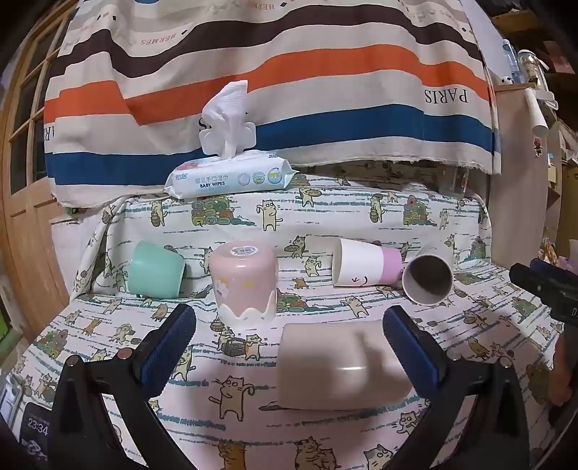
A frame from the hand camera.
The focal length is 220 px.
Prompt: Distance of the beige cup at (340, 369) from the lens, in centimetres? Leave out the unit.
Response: 12.9

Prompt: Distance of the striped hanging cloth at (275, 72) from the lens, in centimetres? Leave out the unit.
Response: 33.9

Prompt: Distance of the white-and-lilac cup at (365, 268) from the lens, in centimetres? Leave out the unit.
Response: 32.5

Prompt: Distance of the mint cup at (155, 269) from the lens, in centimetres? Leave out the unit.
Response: 30.4

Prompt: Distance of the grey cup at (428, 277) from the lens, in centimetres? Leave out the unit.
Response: 34.2

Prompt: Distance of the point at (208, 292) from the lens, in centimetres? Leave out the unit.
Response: 35.0

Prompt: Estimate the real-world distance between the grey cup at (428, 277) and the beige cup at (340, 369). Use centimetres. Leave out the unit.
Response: 30.7

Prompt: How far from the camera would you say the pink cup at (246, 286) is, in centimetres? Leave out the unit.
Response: 24.2

